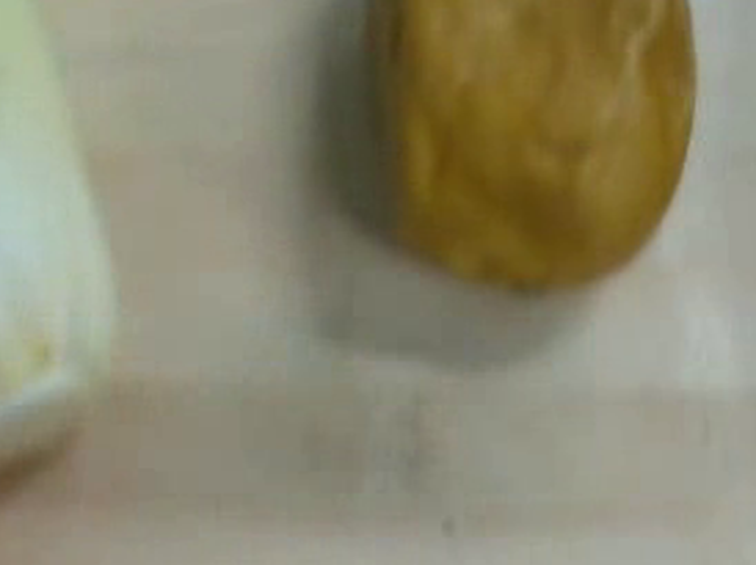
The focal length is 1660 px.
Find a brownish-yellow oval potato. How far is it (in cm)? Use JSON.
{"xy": [533, 53], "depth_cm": 30.4}
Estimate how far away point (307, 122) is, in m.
0.355
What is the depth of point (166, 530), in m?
0.328
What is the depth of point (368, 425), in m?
0.334
